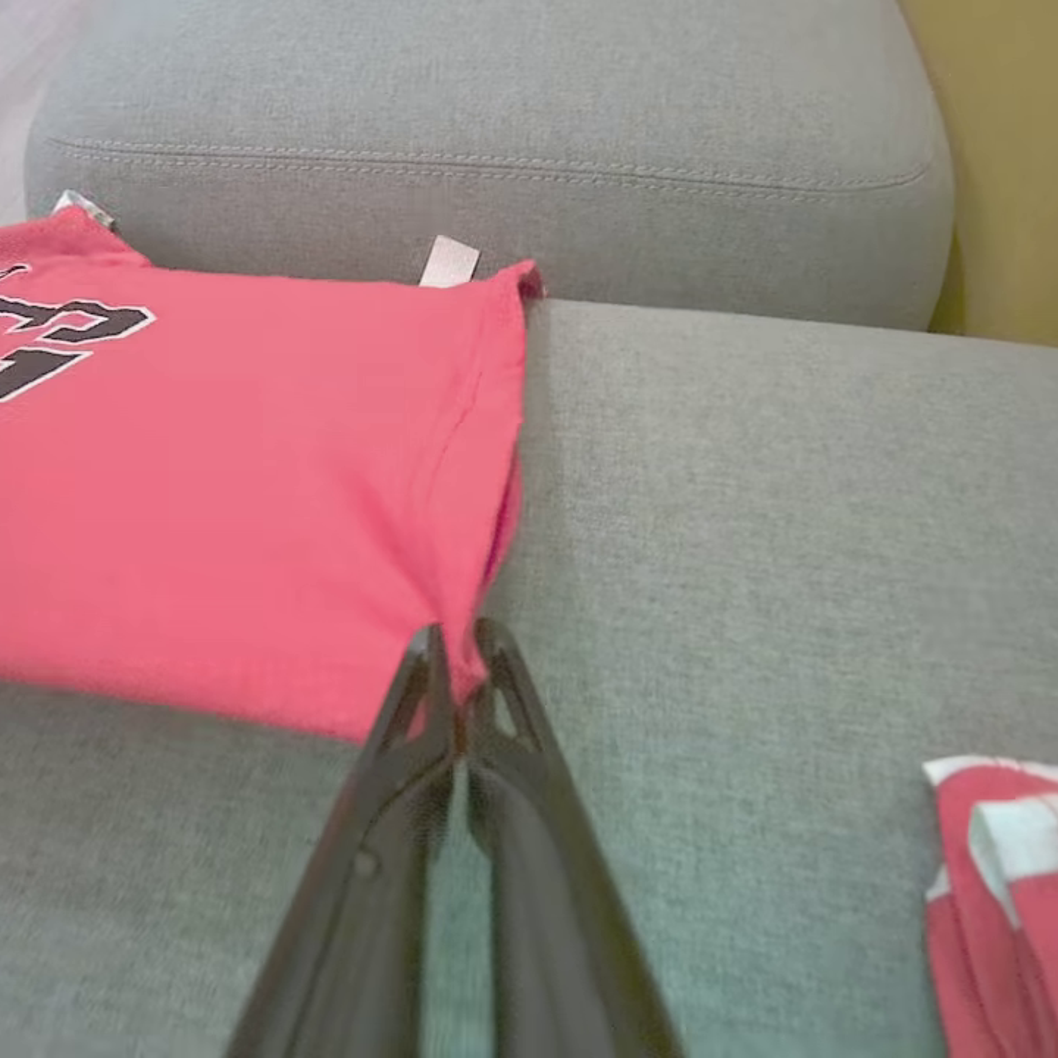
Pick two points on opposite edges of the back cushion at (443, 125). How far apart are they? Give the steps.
True size ≈ 51.1 cm
Endpoints: (48, 92), (953, 169)
Size in the image = √((953 − 48)² + (169 − 92)²) = 908 px
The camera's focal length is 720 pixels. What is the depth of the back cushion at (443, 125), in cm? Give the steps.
Depth = focal length × true size ÷ size in the image = 720 × 51.1 ÷ 908 = 40.5 cm
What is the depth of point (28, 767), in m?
0.16
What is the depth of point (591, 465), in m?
0.21
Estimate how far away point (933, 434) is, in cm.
22.2
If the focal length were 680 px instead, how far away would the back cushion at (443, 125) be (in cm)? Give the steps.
Depth = focal length × true size ÷ size in the image = 680 × 51.1 ÷ 908 = 38.3 cm
